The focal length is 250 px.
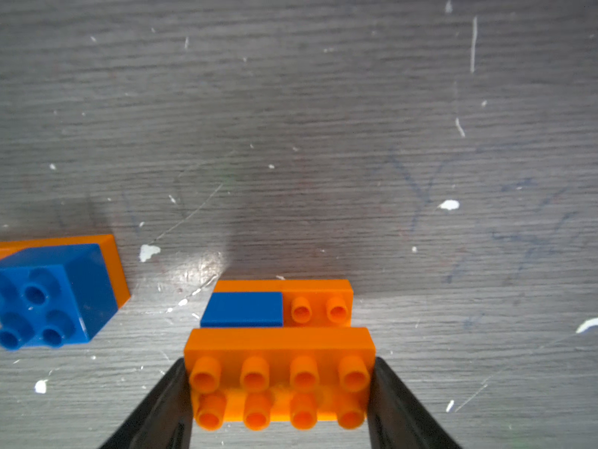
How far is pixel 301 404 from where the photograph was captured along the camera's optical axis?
8.2 centimetres

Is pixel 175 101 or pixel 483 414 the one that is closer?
pixel 175 101

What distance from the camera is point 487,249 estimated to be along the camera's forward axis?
0.12 meters

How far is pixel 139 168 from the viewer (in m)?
0.10

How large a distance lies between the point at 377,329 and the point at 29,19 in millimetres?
181

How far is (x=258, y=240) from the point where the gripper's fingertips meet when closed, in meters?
0.05

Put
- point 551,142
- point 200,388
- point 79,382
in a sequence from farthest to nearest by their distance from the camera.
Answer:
point 79,382 → point 551,142 → point 200,388

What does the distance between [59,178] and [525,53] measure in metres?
0.18

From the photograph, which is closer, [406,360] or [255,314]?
[255,314]

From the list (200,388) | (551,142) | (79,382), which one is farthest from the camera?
(79,382)

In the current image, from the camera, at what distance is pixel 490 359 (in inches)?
5.29

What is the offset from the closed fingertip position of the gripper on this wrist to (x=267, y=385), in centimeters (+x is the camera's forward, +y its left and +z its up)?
(-1.7, 0.6, 0.4)

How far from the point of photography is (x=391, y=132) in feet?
0.32

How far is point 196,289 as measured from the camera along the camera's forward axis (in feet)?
0.38

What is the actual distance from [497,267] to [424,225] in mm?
41

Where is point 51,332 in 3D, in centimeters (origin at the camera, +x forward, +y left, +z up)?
(8.7, 9.1, -3.7)

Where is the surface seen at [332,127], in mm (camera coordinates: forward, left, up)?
(98, -13, 35)

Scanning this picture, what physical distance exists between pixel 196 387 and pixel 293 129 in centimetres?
8.9

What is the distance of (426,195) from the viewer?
0.350 ft

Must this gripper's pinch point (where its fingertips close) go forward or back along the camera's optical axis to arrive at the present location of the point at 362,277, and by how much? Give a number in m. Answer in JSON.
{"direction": "forward", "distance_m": 0.023}

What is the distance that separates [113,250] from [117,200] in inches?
0.82

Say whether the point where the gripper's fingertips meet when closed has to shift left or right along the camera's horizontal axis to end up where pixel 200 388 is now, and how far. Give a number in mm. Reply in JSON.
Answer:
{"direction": "left", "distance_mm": 27}

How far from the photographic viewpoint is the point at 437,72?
93 millimetres

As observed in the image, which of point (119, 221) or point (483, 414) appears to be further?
point (483, 414)

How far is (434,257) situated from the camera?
4.55 inches

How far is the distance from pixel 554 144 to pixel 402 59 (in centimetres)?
6.9

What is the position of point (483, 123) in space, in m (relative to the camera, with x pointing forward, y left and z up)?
(0.099, -0.070, 0.036)
